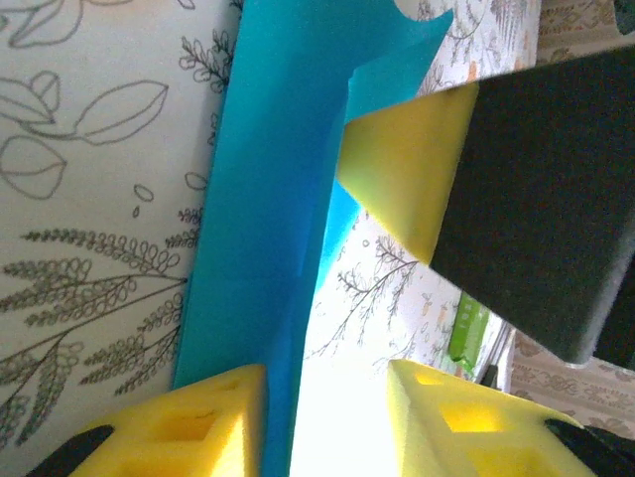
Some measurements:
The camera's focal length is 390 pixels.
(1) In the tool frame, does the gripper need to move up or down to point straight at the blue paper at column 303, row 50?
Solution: up
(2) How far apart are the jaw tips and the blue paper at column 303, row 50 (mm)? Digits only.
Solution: 87
